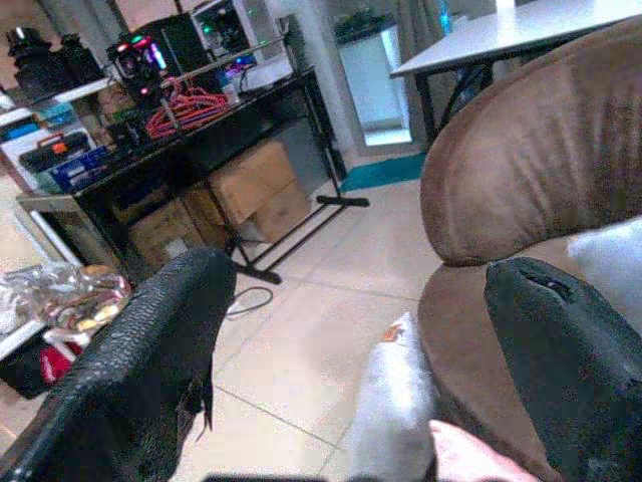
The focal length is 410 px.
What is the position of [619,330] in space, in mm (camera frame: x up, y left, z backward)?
(-15, -50, -69)

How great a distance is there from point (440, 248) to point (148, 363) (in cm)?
79.3

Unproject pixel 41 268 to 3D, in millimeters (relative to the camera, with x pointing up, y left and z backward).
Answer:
(-94, 1007, -1448)

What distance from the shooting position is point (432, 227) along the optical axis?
796 mm

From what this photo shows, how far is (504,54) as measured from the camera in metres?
0.905

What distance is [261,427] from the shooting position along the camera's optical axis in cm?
109.6

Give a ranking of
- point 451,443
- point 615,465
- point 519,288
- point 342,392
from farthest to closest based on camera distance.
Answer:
point 342,392
point 451,443
point 519,288
point 615,465

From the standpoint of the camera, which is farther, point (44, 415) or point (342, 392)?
point (342, 392)

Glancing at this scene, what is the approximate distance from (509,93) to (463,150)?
14.1 centimetres

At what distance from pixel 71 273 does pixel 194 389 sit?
1.484 meters

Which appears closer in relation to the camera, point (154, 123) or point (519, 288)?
point (519, 288)

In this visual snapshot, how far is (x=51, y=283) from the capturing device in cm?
132.9

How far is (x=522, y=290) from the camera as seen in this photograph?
0.278ft

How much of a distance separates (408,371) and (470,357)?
0.114 m

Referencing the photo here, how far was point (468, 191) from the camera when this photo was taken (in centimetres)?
75.3

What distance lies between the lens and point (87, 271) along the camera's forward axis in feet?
4.714

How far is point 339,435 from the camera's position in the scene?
1.001m

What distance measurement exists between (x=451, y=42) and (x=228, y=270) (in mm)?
1302

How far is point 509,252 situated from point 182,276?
2.688 ft

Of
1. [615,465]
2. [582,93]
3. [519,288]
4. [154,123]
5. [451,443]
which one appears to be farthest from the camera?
[154,123]

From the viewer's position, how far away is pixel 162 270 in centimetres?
8.4

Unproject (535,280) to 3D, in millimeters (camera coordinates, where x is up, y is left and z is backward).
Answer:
(-8, -44, -83)

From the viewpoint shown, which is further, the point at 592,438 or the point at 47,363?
the point at 47,363
